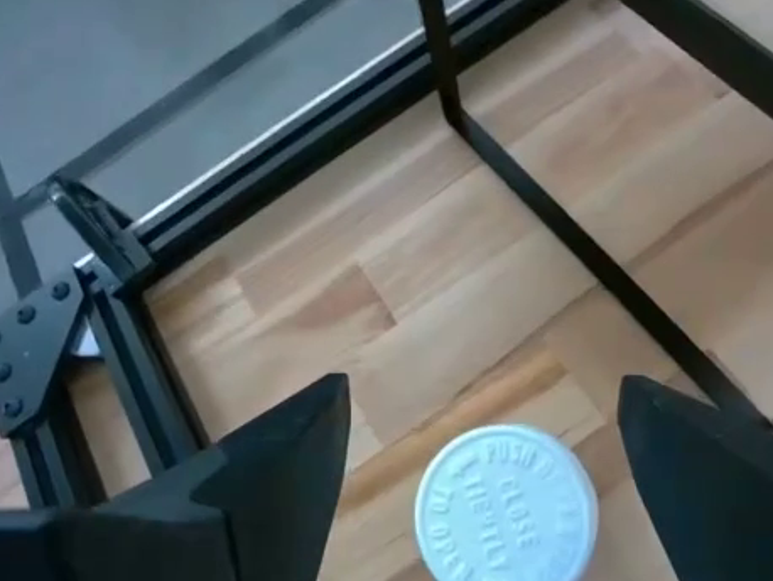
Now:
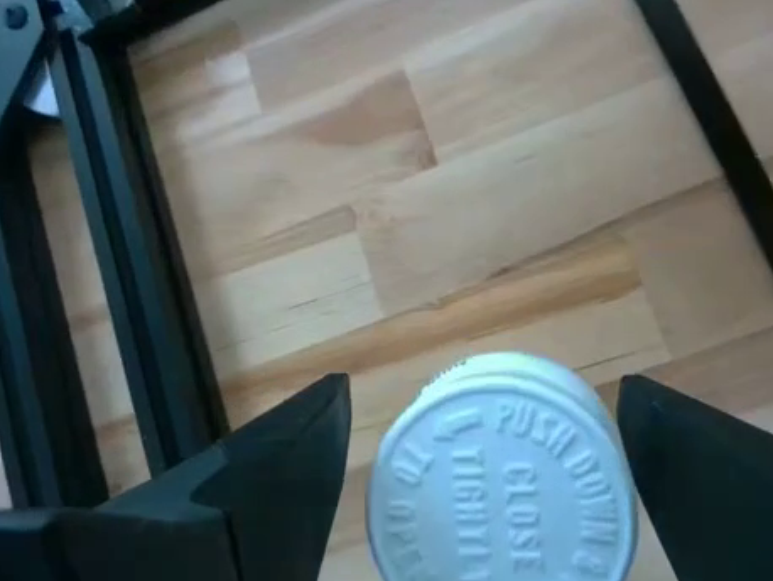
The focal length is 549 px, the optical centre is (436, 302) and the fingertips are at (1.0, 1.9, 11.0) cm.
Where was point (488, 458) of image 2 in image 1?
[487, 480]
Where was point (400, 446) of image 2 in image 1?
[431, 489]
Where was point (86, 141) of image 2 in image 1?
[125, 368]
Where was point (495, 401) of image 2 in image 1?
[482, 442]
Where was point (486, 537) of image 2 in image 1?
[499, 533]
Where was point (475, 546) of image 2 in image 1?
[493, 541]
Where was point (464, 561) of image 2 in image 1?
[489, 554]
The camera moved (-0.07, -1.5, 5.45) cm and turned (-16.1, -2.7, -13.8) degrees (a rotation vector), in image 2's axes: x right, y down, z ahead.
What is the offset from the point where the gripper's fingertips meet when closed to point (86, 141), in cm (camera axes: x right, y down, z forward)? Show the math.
Match in image 1: (125, 368)
Lens distortion: small
With the camera's turn undone = (125, 368) rotated by (16.1, 2.7, 13.8) degrees = (163, 141)
Disparity in x = 163 − 86 = 77 px
Pixels from centre = 163 − 436 = -273 px
Depth = (focal length × move right − pixels from centre × move ahead) / disparity = (549 × (-0.07) − (-273) × 5.45) / 77 = (-38.43 − (-1487.85)) / 77 = 1449.42 / 77 = 18.8 cm
Right of the camera = (x − centre x) × depth / focal length = (86 − 436) × 18.8 / 549 = -12.0 cm
Down from the camera = (y − centre y) × depth / focal length = (141 − 302) × 18.8 / 549 = -5.5 cm
From the fingertips = (right, down, depth) − fingertips = (-12.0, -5.5, 18.8) − (1.0, 1.9, 11.0) = (-13.0, -7.4, 7.8) cm
Would closing now pinch that exact spot? no
